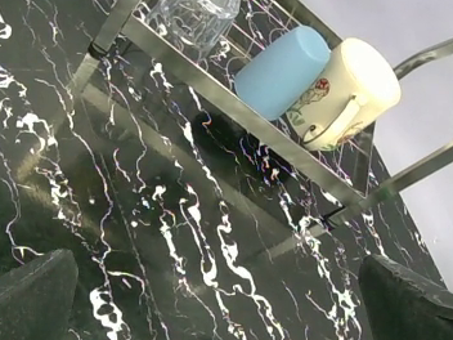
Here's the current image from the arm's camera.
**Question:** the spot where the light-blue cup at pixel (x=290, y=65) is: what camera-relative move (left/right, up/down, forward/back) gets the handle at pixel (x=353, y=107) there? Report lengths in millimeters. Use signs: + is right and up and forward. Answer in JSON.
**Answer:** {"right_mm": -75, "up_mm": 45, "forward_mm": -15}

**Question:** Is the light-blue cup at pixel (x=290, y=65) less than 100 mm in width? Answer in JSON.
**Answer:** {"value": true}

